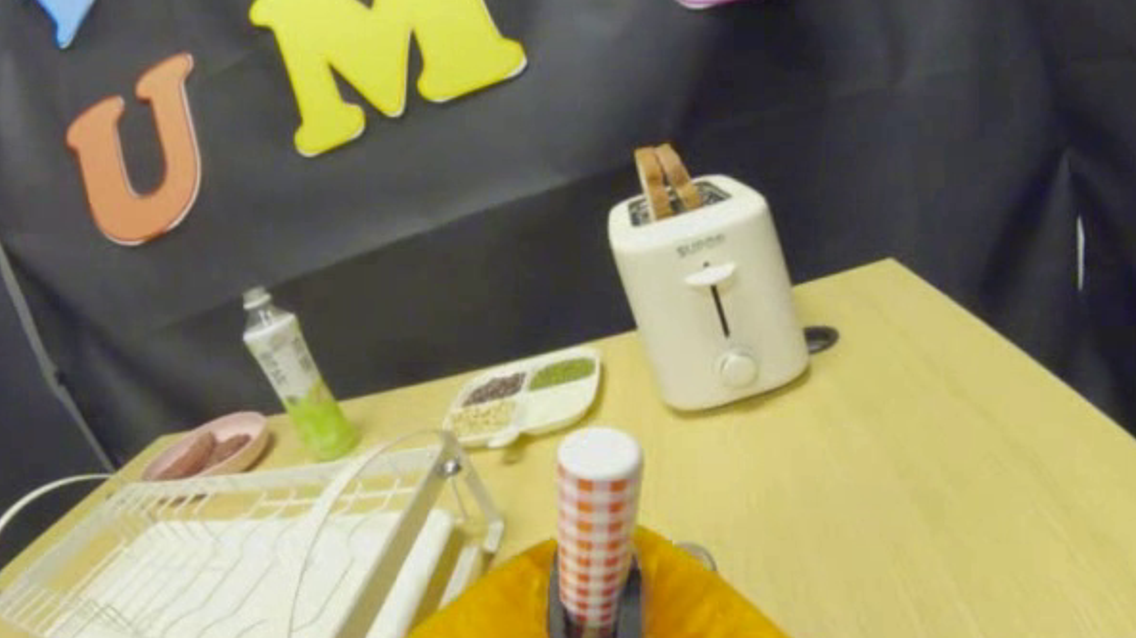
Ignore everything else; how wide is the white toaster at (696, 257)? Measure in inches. The white toaster at (696, 257): about 4.6 in.
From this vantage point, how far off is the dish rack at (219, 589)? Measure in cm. The camera is 36.0 cm from the dish rack at (219, 589).
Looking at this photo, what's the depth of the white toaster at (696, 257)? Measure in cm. Approximately 42.4 cm.
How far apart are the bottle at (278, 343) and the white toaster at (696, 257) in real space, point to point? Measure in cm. 42.4 cm or so.
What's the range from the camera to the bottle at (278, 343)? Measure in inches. About 22.2 in.
